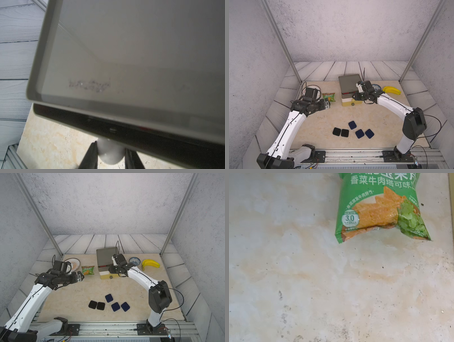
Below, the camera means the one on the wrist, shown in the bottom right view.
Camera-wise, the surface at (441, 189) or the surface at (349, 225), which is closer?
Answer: The surface at (349, 225)
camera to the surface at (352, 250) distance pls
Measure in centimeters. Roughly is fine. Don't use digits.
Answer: Thirty-three centimetres
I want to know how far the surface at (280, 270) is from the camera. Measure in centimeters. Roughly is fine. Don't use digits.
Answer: Thirty-two centimetres
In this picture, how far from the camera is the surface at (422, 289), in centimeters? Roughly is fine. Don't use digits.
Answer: Thirty-two centimetres
